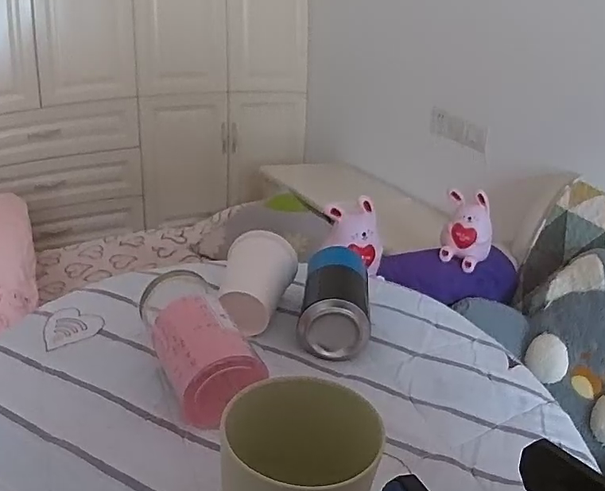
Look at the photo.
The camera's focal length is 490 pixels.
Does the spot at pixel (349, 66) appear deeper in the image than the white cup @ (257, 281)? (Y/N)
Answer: Y.
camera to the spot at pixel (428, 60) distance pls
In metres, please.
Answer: 1.56
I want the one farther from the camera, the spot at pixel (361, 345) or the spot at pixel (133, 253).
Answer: spot at pixel (133, 253)
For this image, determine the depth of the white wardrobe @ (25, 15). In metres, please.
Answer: 1.53
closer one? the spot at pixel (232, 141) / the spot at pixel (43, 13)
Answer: spot at pixel (43, 13)
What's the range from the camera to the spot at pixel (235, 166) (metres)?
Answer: 2.22
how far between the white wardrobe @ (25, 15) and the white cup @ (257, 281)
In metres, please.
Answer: 1.74
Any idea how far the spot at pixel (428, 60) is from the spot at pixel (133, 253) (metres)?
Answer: 1.19
